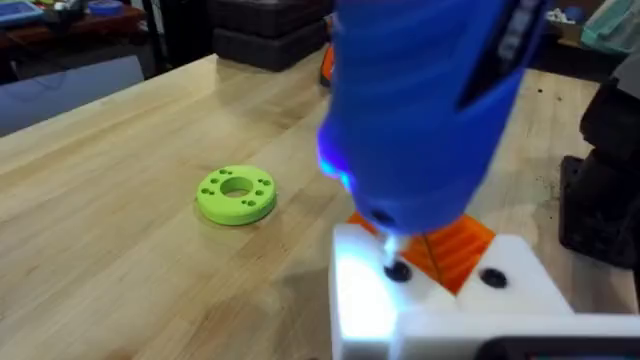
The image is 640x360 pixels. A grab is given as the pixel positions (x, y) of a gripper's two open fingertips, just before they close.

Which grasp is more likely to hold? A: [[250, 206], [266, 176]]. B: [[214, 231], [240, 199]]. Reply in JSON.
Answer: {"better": "B", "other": "finger_hits_object"}

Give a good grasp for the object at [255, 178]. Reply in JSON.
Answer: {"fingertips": [[191, 229], [241, 194]]}

